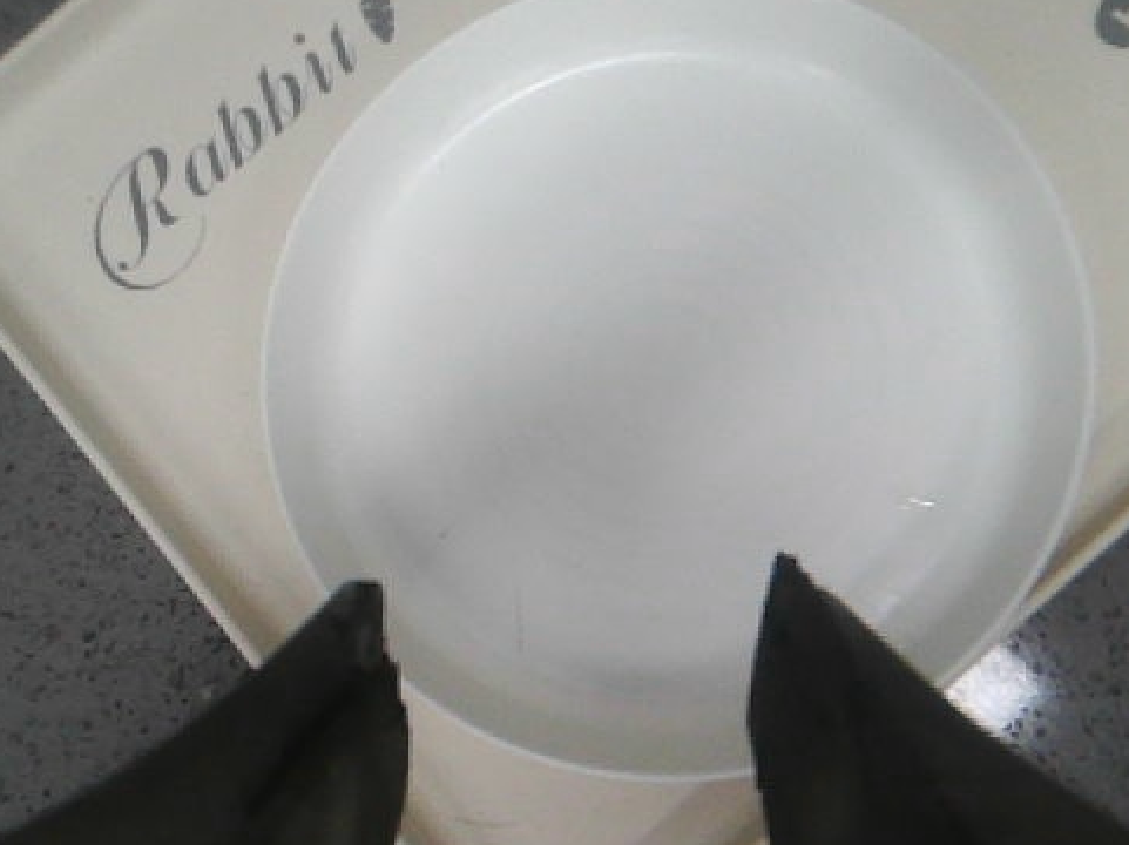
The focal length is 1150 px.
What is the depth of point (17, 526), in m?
0.287
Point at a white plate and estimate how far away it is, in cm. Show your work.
Position in the image: (684, 280)
Opposite edges: (300, 535), (1054, 197)
Apparent span = sqrt((1054 - 300)^2 + (535 - 197)^2) = 826 px
True span: about 18.5 cm
Distance = focal length * true span / apparent span = 1150 * 18.5 / 826 = 25.8 cm
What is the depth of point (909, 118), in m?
0.272
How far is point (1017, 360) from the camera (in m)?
0.262
